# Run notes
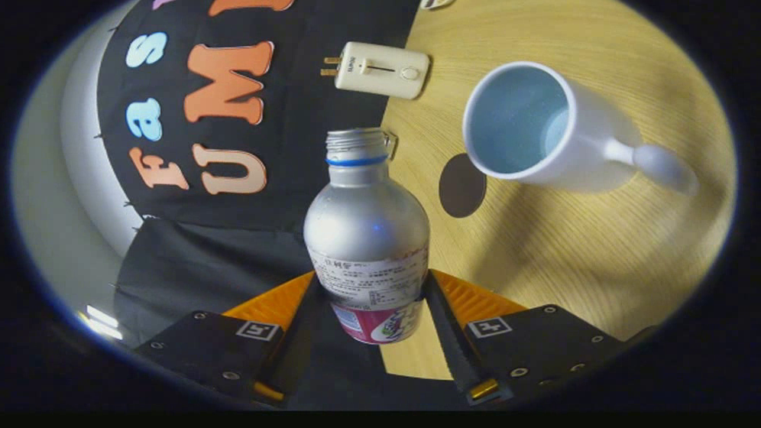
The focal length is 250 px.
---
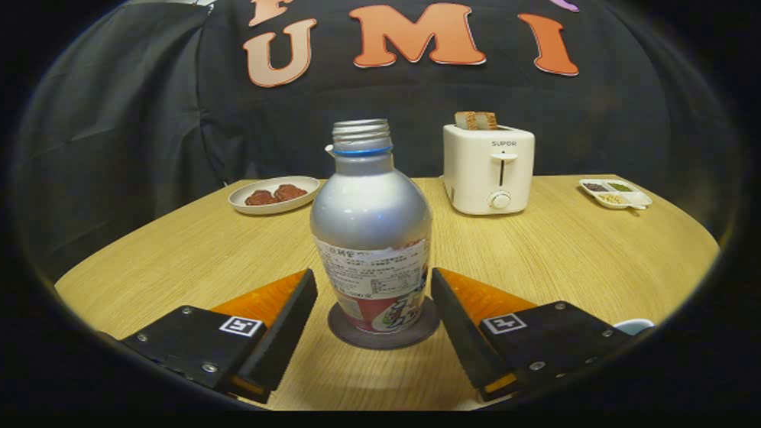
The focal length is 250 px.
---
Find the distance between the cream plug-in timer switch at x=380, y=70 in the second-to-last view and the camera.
15.6 in
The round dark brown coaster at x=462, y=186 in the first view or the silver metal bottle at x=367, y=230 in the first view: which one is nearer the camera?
The silver metal bottle
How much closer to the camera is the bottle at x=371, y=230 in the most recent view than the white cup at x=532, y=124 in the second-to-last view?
1.4 in
